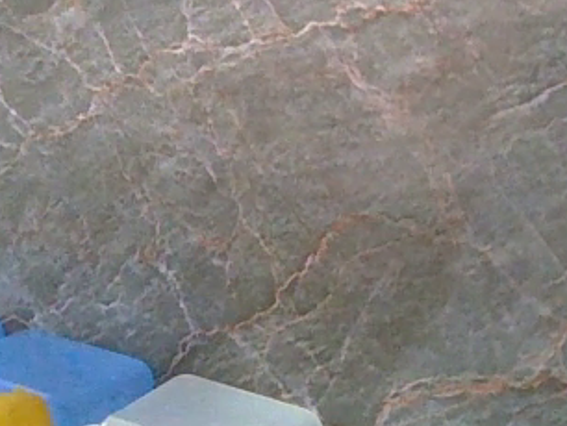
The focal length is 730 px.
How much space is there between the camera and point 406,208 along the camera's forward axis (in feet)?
0.33

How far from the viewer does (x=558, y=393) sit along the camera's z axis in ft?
0.31

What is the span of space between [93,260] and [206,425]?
0.04 meters

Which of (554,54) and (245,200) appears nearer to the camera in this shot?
(554,54)

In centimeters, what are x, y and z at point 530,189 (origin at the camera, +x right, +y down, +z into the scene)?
(3.2, -0.3, 9.2)

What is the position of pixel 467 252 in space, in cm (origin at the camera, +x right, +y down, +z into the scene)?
(2.5, 0.6, 9.7)

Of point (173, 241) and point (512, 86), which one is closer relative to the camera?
point (512, 86)

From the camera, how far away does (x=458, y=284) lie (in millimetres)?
99

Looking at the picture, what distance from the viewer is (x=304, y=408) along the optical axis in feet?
0.37

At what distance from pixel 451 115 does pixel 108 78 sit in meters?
0.05

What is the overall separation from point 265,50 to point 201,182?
0.02 metres

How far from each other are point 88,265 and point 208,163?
0.03 m

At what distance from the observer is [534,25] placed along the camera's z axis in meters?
0.09

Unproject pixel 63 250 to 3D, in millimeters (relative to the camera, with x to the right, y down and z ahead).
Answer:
(-35, 6, 126)

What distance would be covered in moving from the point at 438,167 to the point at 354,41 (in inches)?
0.82

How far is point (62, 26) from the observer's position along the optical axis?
0.388 ft

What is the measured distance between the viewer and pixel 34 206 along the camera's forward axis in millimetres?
127

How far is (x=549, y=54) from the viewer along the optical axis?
0.09m

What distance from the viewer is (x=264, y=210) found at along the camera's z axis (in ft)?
0.36

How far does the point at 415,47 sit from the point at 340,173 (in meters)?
0.02

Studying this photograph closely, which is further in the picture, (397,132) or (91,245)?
(91,245)
